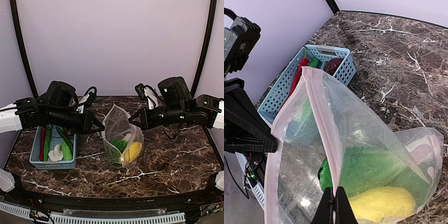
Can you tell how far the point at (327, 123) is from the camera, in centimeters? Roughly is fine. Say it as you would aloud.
Ten centimetres
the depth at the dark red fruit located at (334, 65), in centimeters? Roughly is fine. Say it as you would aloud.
Forty-four centimetres
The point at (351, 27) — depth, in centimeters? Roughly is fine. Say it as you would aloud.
Sixty centimetres
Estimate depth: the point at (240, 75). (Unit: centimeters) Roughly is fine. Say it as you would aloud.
Fifty-eight centimetres
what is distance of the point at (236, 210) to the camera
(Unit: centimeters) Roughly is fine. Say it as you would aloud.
Forty-four centimetres
